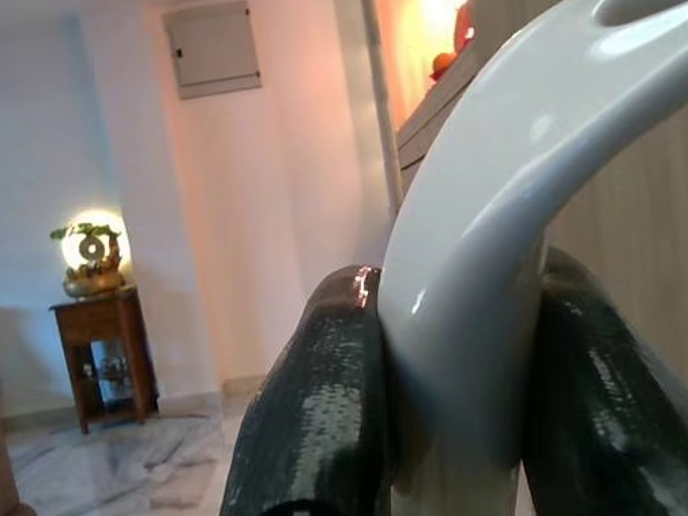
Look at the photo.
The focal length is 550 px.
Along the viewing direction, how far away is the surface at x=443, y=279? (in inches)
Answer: About 2.4 in from the camera.
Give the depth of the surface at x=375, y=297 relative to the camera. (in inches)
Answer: 2.9 in, roughly.
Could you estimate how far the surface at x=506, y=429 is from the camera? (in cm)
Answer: It's roughly 7.2 cm from the lens.
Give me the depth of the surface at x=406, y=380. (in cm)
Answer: I'd estimate 6.8 cm.
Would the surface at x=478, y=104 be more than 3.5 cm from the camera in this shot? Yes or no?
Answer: yes
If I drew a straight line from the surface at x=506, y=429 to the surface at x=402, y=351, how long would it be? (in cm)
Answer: Somewhere around 1.9 cm.
